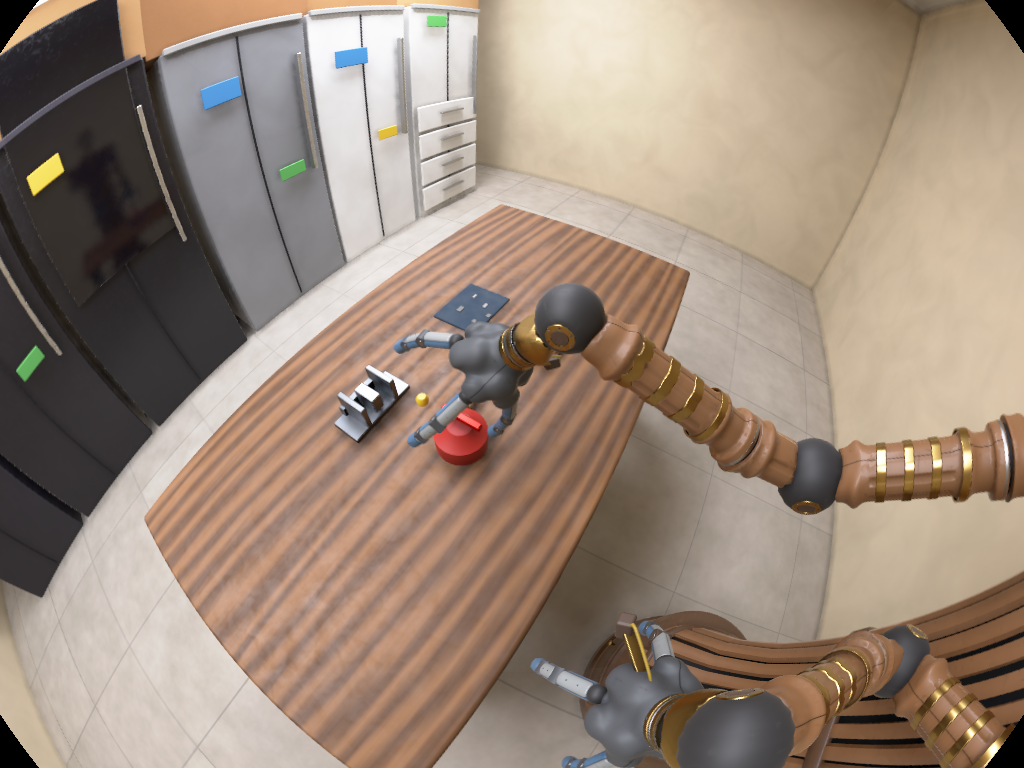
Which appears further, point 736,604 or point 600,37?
point 600,37

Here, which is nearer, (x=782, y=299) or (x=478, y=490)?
(x=478, y=490)

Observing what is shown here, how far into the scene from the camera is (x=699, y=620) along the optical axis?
3.067 ft

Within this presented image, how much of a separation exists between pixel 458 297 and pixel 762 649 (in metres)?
1.302

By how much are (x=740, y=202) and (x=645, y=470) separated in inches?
115.07

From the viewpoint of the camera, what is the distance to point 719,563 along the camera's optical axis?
1.308 m

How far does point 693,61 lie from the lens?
205.2 cm

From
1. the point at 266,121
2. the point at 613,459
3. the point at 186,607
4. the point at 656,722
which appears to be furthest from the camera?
the point at 266,121

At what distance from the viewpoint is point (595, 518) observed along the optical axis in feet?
4.752

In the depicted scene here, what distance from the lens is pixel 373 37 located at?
1.511m

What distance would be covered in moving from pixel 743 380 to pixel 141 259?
3481 millimetres

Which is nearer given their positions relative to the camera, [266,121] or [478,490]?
[478,490]

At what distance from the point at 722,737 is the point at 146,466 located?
258.5 centimetres

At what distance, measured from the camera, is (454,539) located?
62.0 cm

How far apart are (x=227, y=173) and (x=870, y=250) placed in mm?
4367

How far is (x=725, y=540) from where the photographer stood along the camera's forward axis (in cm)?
137.4

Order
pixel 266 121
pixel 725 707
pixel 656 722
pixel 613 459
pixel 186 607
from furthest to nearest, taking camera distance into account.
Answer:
1. pixel 266 121
2. pixel 186 607
3. pixel 613 459
4. pixel 656 722
5. pixel 725 707

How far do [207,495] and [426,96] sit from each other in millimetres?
2993

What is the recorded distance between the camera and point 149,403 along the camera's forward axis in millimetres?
1400

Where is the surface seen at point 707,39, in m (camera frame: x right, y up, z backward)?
(1.679, 2.959, -1.825)

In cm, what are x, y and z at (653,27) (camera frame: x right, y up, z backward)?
(125.4, 315.9, -197.6)

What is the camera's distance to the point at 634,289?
1120 mm

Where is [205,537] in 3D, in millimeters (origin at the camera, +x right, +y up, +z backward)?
(-657, -329, -545)
